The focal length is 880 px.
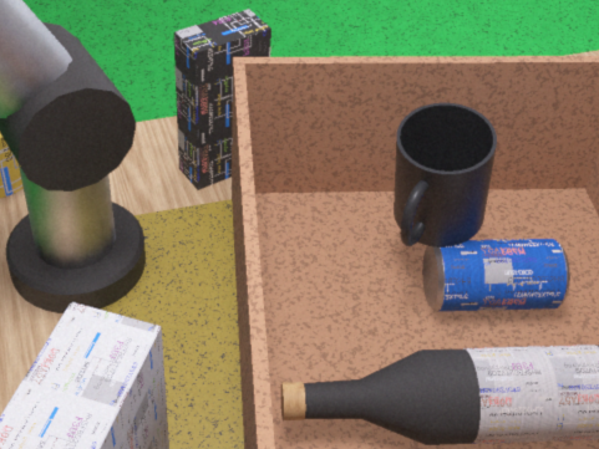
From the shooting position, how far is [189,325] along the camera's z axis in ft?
2.677

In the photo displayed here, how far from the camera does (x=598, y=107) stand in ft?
2.968

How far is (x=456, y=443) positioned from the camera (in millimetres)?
714

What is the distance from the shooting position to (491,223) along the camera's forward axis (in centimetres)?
93.5

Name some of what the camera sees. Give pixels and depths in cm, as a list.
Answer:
- box [212, 91]: 86.7 cm
- mug [438, 192]: 75.3 cm
- can [496, 275]: 80.4 cm

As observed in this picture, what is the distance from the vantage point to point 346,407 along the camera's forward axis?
27.78 inches

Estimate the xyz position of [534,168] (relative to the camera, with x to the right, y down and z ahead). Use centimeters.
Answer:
(25.2, -6.0, 95.7)

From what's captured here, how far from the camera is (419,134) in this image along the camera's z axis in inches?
31.77

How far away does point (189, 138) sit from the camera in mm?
911

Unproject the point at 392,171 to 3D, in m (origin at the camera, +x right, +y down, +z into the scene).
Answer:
(0.099, -0.057, 0.940)

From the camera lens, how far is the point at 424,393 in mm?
694
